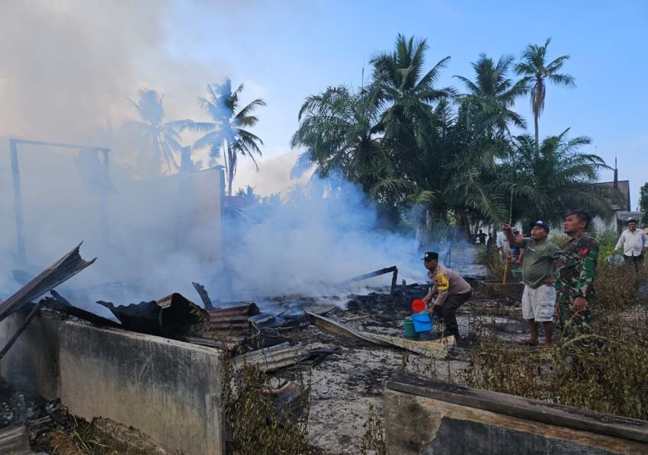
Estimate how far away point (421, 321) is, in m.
5.977
